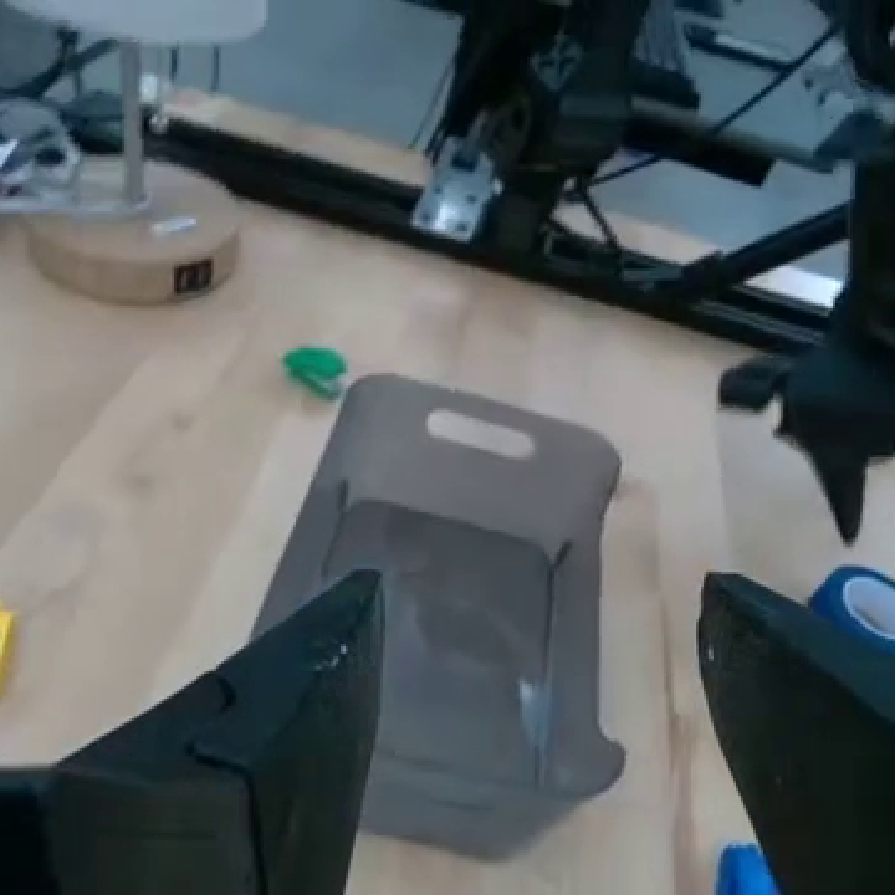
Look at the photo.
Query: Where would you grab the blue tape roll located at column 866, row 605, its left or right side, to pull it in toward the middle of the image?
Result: Left
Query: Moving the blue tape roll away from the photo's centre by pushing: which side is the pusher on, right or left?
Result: Left
